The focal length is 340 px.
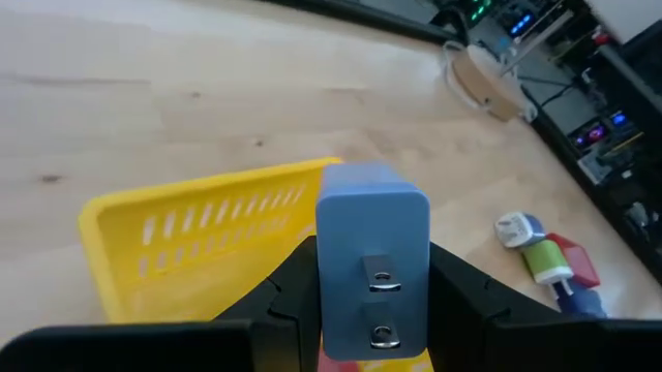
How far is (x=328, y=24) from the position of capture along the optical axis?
1.248ft

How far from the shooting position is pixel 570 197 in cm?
51.7

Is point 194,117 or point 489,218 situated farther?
point 489,218

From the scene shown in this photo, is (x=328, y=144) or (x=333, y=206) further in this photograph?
(x=328, y=144)

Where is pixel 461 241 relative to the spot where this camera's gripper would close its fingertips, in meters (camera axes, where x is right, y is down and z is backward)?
(0.102, 0.027, -0.184)

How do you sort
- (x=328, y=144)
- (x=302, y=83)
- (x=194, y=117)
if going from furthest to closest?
(x=302, y=83) > (x=328, y=144) > (x=194, y=117)

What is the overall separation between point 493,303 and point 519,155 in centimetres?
50.2

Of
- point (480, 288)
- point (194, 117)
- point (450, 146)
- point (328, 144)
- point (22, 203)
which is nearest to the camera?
point (480, 288)

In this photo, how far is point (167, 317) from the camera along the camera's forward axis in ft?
0.467

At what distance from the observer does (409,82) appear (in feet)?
1.367

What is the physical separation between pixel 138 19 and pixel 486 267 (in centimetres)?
33.2

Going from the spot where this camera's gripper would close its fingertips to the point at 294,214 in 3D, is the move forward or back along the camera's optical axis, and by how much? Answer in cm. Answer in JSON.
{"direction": "forward", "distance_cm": 6.9}

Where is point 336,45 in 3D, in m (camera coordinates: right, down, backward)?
(0.003, -0.156, -0.362)

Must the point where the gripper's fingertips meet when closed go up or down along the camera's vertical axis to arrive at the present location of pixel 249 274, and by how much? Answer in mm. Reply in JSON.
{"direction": "down", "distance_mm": 25}

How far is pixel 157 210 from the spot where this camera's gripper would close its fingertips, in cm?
7.1

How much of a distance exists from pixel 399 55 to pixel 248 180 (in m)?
0.384

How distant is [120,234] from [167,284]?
4.7 cm

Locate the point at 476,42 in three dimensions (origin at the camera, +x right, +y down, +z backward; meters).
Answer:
(0.269, -0.277, -0.628)

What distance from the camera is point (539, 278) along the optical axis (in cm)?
31.8

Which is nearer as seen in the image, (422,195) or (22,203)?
(422,195)

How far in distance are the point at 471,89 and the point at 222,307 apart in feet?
1.618

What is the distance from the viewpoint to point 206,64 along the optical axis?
0.238 meters

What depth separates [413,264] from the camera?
0.084 m

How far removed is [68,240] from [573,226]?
549 millimetres

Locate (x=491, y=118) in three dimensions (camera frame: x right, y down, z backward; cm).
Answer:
(24.5, -11.0, -51.7)

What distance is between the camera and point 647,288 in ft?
1.591

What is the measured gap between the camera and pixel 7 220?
0.131m
